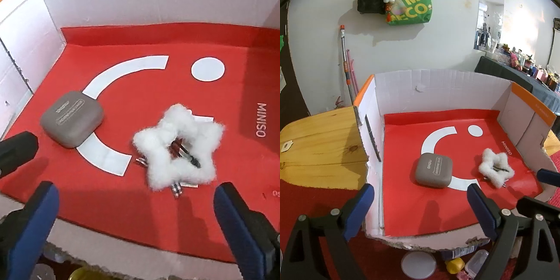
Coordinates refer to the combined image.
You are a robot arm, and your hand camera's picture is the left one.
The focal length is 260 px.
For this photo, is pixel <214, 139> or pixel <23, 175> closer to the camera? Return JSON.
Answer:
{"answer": "pixel <214, 139>"}
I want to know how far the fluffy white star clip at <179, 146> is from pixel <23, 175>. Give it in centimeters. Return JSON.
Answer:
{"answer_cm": 13.2}
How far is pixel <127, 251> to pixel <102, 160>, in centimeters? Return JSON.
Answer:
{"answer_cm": 8.1}
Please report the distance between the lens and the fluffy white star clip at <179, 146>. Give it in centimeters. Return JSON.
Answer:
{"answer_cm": 18.4}
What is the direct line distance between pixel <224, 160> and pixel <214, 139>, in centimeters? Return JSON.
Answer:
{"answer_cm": 1.8}
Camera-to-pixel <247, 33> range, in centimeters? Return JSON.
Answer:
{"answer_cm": 22.1}
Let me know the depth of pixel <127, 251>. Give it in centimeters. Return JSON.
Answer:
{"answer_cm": 14.1}
